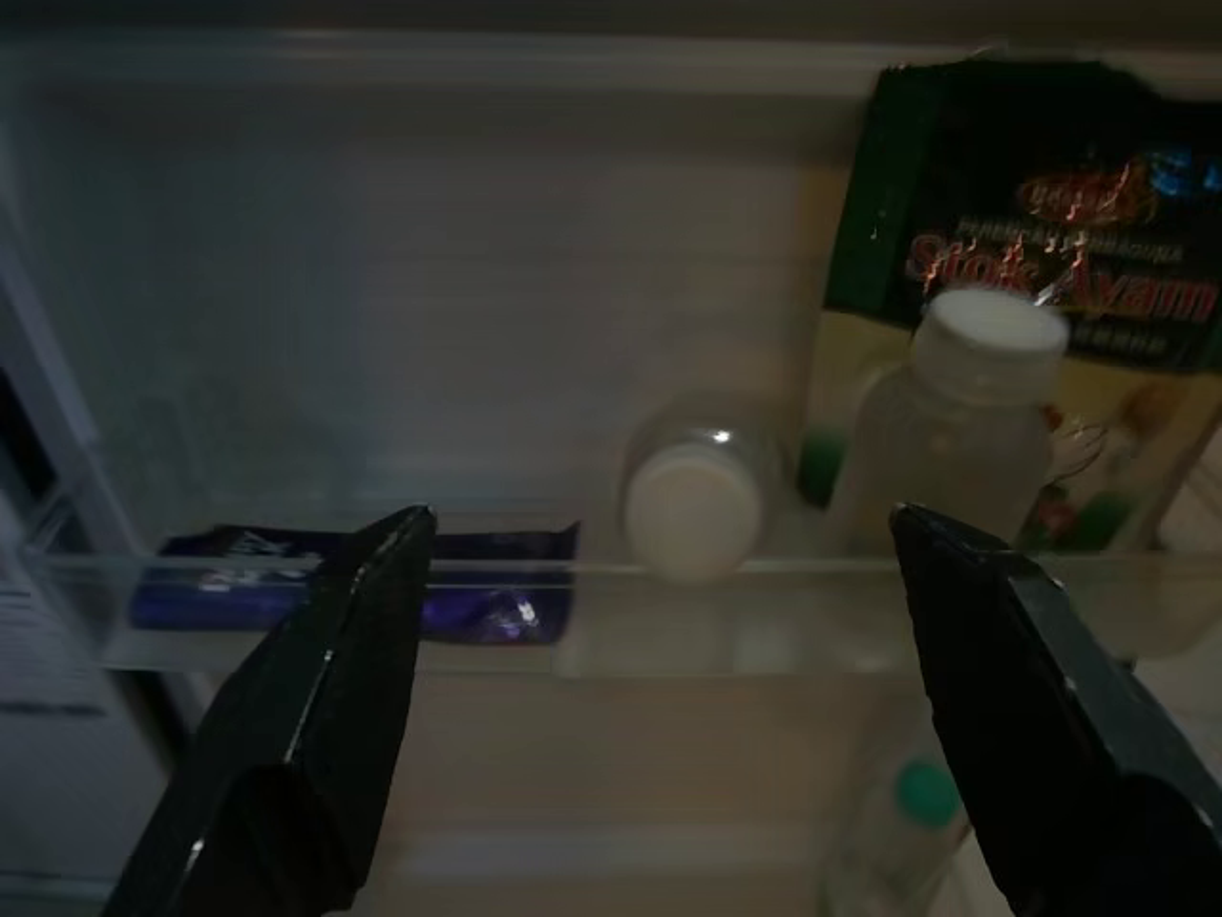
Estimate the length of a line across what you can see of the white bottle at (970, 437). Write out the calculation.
Actual size ≈ 5.7 cm
Edges: (862, 403), (1049, 463)
Size in pixels = √((1049 - 862)² + (463 - 403)²) = 196 px
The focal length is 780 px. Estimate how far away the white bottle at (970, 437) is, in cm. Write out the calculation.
Distance = focal length × actual size / size in pixels = 780 × 5.7 / 196 = 22.7 cm
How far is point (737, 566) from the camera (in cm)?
25.9
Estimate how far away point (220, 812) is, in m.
0.061
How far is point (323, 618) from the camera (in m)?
0.079
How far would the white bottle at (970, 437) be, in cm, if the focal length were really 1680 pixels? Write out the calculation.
Distance = focal length × actual size / size in pixels = 1680 × 5.7 / 196 = 48.9 cm
